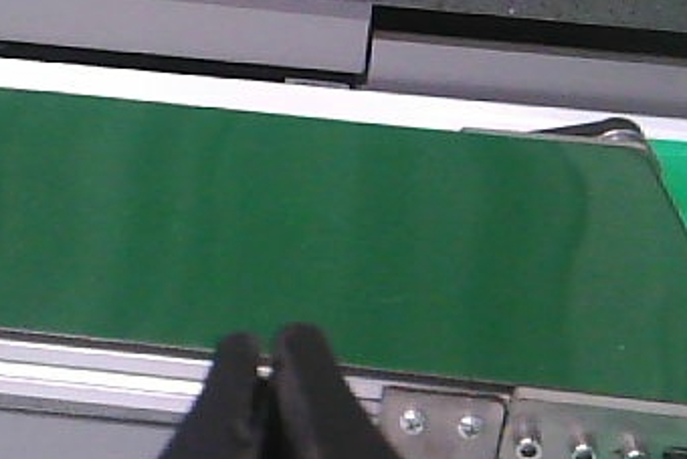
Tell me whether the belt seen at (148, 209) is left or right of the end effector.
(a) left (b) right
a
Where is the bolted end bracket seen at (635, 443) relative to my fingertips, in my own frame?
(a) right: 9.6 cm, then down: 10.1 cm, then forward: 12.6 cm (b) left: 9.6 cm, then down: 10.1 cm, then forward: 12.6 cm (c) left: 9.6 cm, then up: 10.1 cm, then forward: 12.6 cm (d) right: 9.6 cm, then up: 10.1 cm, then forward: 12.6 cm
a
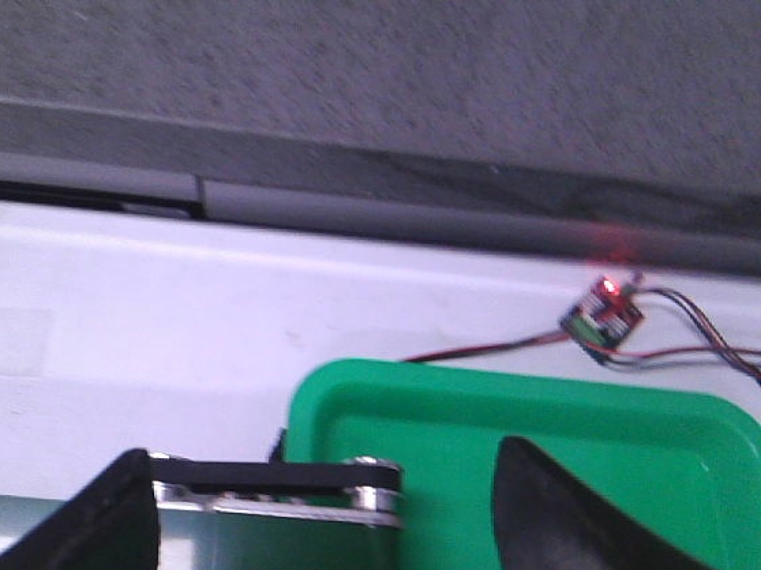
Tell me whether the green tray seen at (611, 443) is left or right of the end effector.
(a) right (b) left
a
